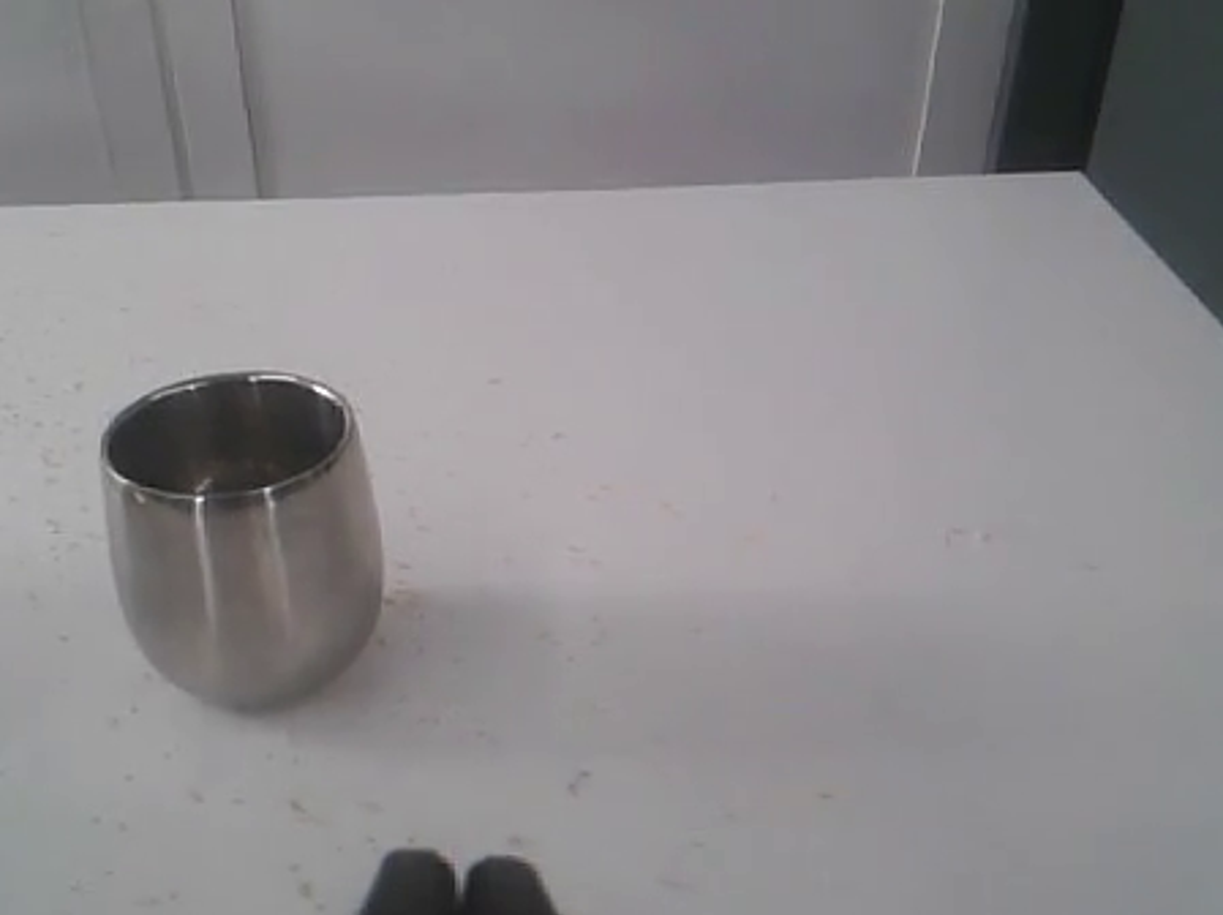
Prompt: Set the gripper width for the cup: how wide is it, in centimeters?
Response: approximately 7.5cm

